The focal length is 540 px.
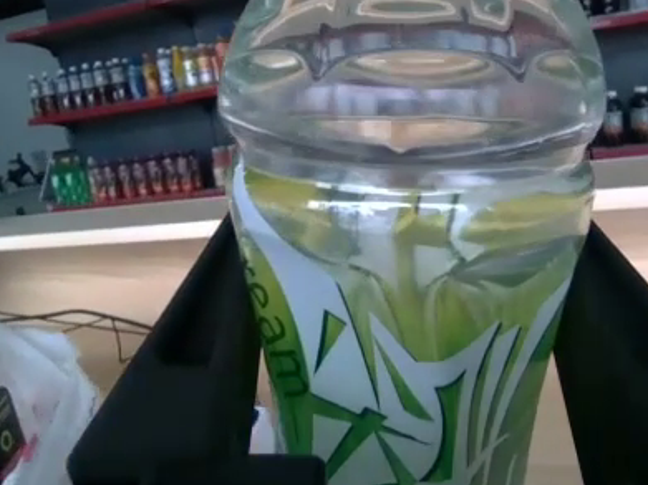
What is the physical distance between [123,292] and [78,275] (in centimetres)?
8.3

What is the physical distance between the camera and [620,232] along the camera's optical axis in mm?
510

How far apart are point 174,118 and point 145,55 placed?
1.086 feet

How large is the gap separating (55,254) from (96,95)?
1.559 m

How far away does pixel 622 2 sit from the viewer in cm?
162.0

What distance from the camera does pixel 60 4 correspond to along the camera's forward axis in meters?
2.308

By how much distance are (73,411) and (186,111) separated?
83.27 inches

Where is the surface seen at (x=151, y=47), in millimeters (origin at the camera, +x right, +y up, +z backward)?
(-717, 819, -2284)

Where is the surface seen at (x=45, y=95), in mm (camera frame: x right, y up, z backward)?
(-1102, 588, -2201)

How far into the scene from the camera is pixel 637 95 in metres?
1.637

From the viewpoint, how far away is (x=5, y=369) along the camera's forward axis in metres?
0.503

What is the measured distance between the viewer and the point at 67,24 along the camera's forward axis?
2194mm

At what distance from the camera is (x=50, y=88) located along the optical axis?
2.193 meters

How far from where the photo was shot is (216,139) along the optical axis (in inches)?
94.22

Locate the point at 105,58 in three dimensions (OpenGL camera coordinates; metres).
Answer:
(-0.932, 0.788, -2.349)

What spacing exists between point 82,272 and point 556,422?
0.694 m

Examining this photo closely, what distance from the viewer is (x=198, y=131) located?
2.414 meters
